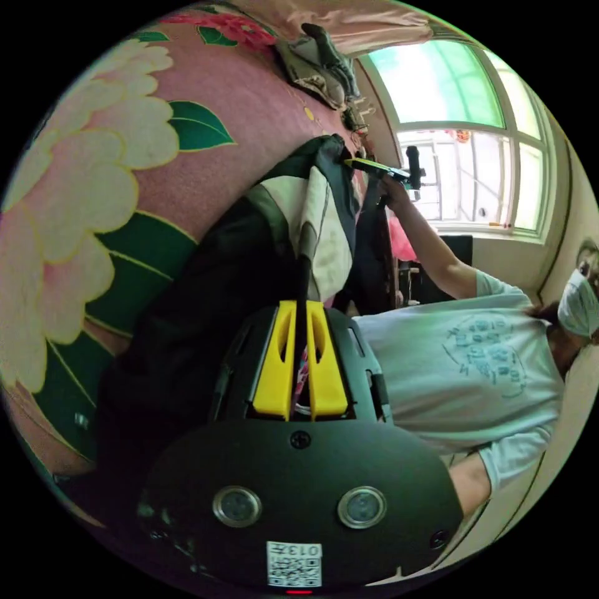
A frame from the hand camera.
Of the point at column 282, row 166 and the point at column 145, row 280, the camera is closer to the point at column 145, row 280.
The segment joining the point at column 225, row 442 and the point at column 317, row 444 has a length of 3 cm.
Between the point at column 317, row 444 and the point at column 389, row 163, the object deeper in the scene is the point at column 389, row 163.
Looking through the camera, the point at column 168, row 263 is about 18 cm away.
As far as I can tell, the point at column 225, row 442 is 4 cm from the camera.
